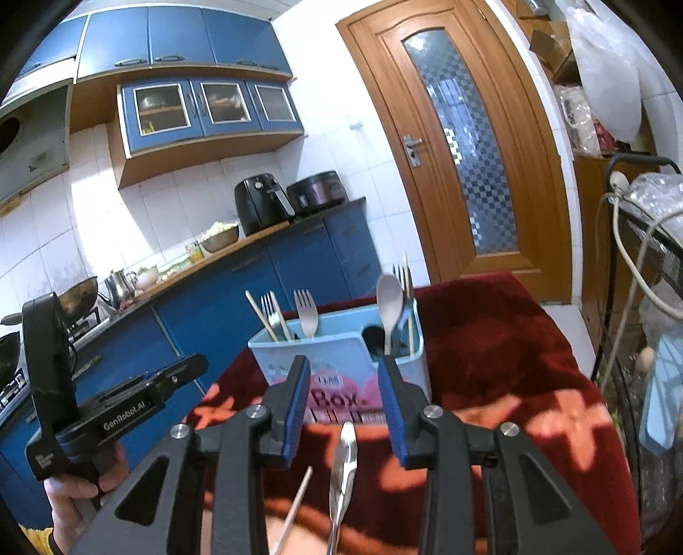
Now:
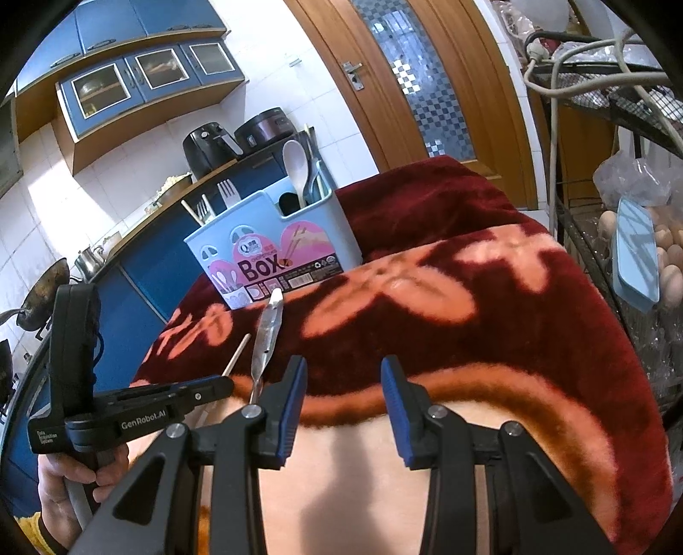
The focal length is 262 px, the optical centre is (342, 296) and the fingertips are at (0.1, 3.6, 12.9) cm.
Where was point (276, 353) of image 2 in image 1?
[354, 500]
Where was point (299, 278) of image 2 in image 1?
[372, 415]
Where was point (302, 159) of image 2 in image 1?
[397, 294]
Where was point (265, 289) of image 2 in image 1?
[333, 417]
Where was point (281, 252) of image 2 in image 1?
[362, 393]
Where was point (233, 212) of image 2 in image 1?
[317, 345]
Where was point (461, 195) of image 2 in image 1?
[533, 344]
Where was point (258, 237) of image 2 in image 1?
[341, 376]
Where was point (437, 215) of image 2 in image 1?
[510, 366]
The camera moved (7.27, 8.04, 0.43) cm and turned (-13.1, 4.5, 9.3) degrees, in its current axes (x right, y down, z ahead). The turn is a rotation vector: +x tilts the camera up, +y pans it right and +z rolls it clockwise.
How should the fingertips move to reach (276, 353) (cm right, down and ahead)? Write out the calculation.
Same point in image 1: (354, 500)
Lens distortion: too large to triangulate
Depth ≈ 21.0 cm
Right of the camera ≈ -5.5 cm
Down from the camera ≈ 4.7 cm
Offset = (right, down, depth) − fingertips = (-5.5, 4.7, 21.0) − (0.1, 3.6, 12.9) = (-5.6, 1.1, 8.1) cm
Between the fingers? no
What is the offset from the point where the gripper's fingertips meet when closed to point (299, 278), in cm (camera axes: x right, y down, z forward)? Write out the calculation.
Same point in image 1: (372, 415)
Lens distortion: too large to triangulate
Depth ≈ 27.8 cm
Right of the camera ≈ -4.7 cm
Down from the camera ≈ -2.0 cm
Offset = (right, down, depth) − fingertips = (-4.7, -2.0, 27.8) − (0.1, 3.6, 12.9) = (-4.8, -5.6, 14.9) cm
Between the fingers? no
